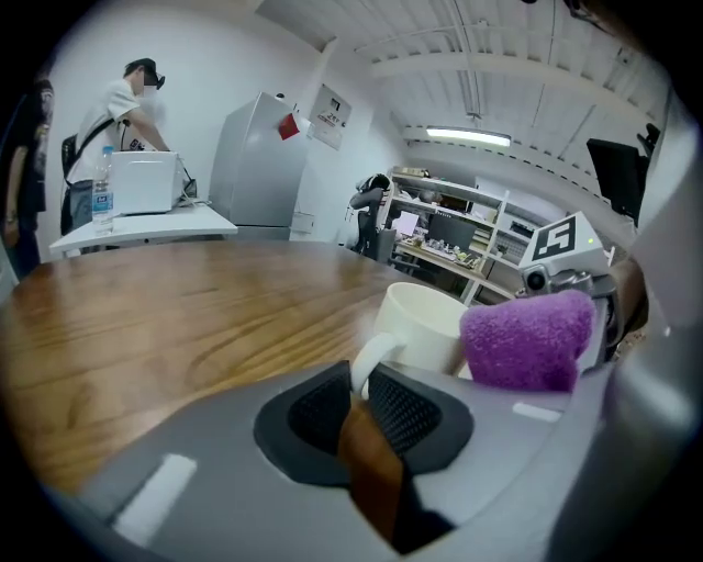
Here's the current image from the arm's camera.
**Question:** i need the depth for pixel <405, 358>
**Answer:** 11 centimeters

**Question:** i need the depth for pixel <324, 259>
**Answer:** 51 centimeters

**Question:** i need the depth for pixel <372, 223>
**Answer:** 138 centimeters

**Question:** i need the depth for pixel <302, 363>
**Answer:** 15 centimeters

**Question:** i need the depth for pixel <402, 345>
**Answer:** 11 centimeters

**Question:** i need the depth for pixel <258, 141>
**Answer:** 78 centimeters

